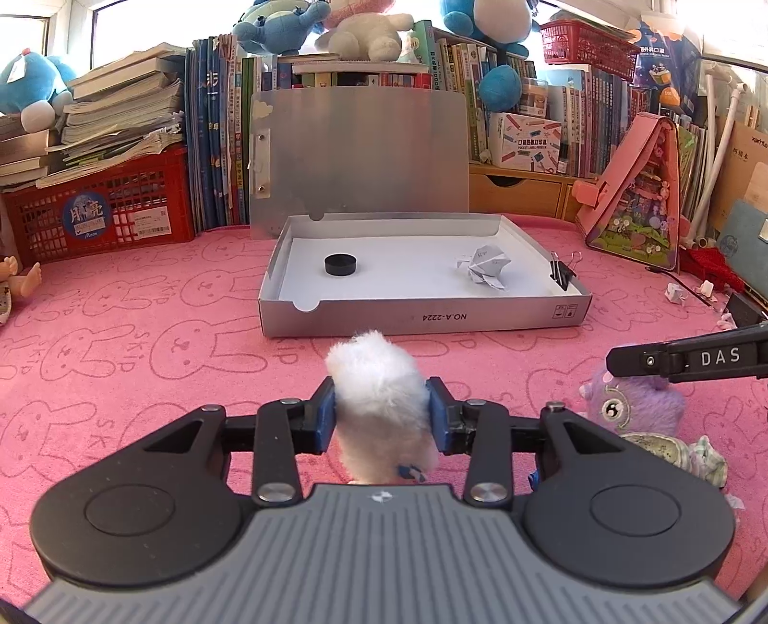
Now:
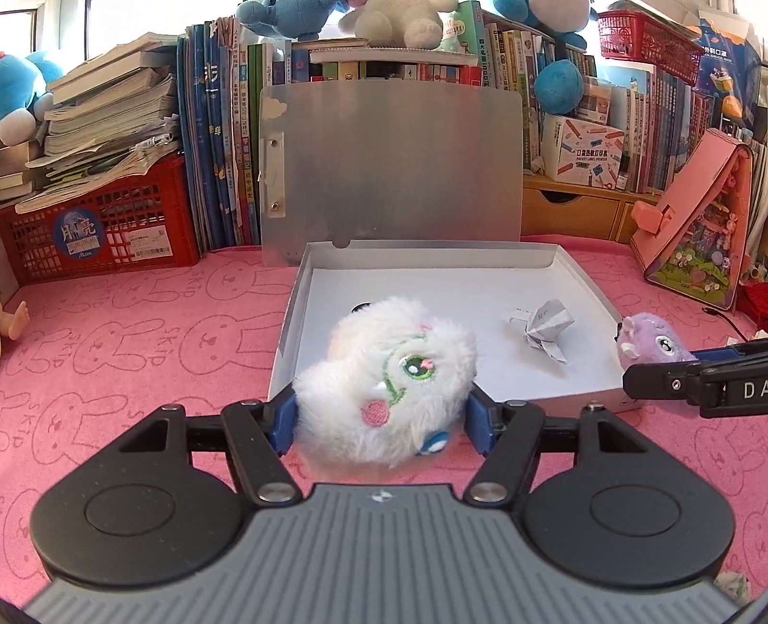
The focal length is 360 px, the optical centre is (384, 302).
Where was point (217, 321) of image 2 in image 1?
[212, 274]
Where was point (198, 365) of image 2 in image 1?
[198, 300]
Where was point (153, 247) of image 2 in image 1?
[154, 226]
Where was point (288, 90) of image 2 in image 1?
[274, 95]
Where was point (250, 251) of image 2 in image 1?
[239, 229]
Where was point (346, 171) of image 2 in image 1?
[321, 160]
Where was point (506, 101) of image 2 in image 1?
[453, 101]
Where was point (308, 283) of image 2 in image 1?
[288, 247]
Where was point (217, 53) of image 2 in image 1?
[218, 63]
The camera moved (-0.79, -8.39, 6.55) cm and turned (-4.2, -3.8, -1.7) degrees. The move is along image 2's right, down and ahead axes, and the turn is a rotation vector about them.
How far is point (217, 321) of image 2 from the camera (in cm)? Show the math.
In image 1: (212, 274)
Lens distortion: too large to triangulate
Depth ~ 31.9 cm
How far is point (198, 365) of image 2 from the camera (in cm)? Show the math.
In image 1: (198, 300)
Lens distortion: too large to triangulate
Depth ~ 27.1 cm
